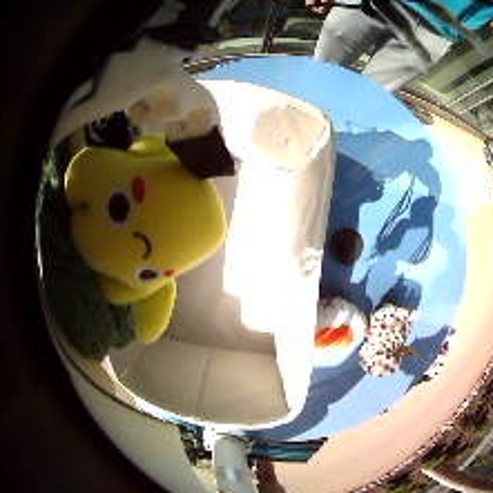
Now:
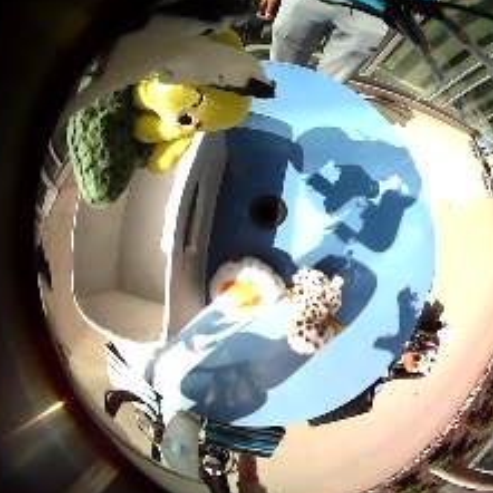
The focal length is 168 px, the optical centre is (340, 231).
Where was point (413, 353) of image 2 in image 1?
hidden
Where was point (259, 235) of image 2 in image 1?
[333, 270]
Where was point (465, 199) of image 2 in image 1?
[476, 207]
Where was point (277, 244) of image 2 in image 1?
[353, 278]
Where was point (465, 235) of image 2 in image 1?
[474, 242]
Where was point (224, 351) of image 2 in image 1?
hidden
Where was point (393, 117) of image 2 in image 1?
[414, 121]
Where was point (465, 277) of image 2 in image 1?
[471, 284]
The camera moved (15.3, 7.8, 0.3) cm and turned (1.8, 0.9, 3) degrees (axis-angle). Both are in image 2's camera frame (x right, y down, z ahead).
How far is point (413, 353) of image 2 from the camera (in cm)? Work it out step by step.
In image 1: hidden, so can't triangulate
Estimated depth ≈ 108.2 cm
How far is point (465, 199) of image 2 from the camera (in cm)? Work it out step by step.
In image 1: (476, 207)
Lens distortion: too large to triangulate
Estimated depth ≈ 235.6 cm
